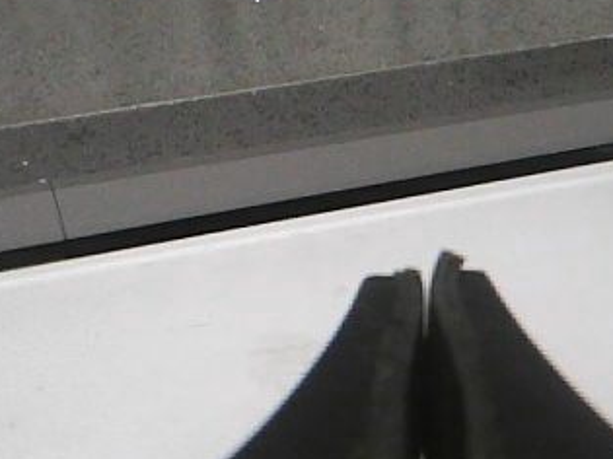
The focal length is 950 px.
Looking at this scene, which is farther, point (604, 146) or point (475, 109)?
point (604, 146)

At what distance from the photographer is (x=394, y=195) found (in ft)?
2.080

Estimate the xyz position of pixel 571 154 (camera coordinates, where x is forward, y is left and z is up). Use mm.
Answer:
(636, -180, 50)

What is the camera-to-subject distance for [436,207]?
611 mm

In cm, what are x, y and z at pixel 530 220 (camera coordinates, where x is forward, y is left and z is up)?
(58.4, -13.8, 0.4)

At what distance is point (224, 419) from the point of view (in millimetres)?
483

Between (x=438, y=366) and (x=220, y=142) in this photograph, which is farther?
(x=220, y=142)

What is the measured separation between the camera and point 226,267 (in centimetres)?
58.6

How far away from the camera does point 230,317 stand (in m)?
0.545

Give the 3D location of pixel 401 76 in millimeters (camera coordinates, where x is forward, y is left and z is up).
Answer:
(575, -57, 93)

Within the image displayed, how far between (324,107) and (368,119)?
2.9 cm

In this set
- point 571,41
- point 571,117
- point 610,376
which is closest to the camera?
point 610,376

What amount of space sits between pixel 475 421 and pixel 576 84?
542 mm

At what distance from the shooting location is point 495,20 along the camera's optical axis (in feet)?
2.022

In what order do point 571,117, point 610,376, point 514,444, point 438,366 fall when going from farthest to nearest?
point 571,117 → point 610,376 → point 438,366 → point 514,444

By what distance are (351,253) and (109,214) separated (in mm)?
151

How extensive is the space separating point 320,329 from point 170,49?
0.226 metres

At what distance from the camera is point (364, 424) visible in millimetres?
84

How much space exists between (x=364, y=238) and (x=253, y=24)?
176 millimetres

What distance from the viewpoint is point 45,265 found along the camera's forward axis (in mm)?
611

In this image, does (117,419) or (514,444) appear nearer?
(514,444)

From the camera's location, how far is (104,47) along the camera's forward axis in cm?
65.2

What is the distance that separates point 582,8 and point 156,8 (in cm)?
30.8
